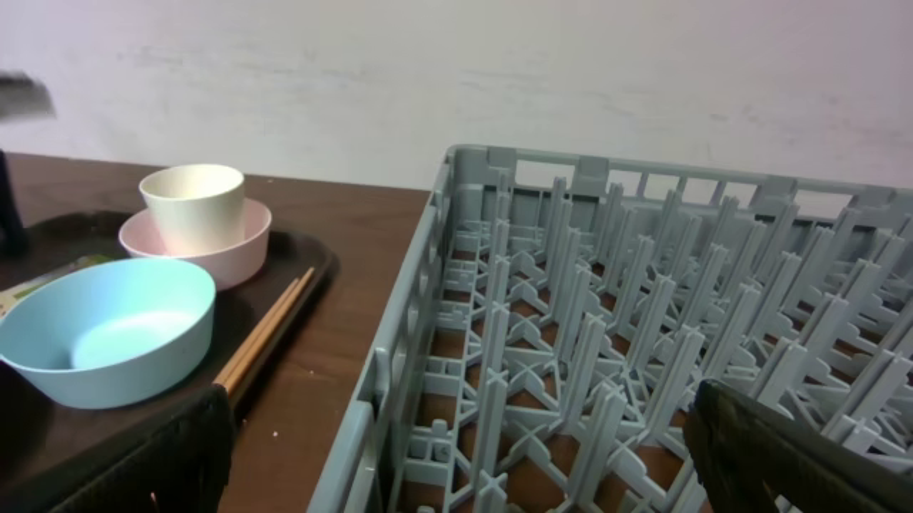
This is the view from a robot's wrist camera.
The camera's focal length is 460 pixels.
The horizontal and vertical correction to target the shallow black tray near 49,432 is 23.4 centimetres left and 13.2 centimetres down.
The remaining forward travel before the fingers are even with the shallow black tray is 12.5 centimetres.
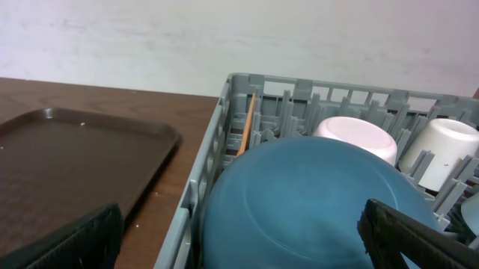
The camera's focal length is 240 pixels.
The remaining forward travel before the fingers are even with the white cup near 447,137 is 20.9 centimetres.
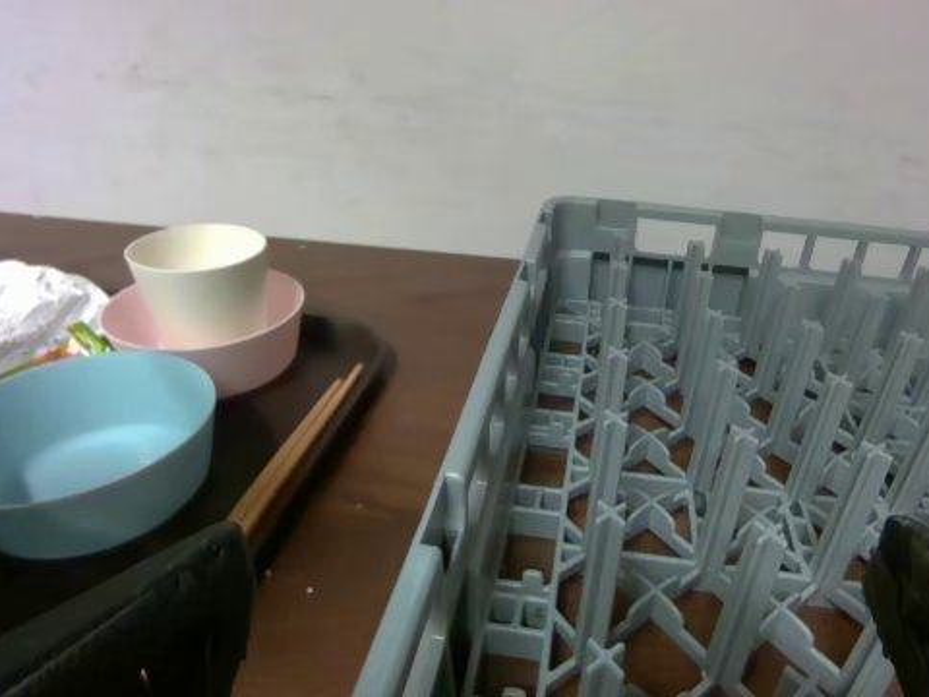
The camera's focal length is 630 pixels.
The remaining forward travel before the fingers are even with the white napkin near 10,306 is 28.3 centimetres.
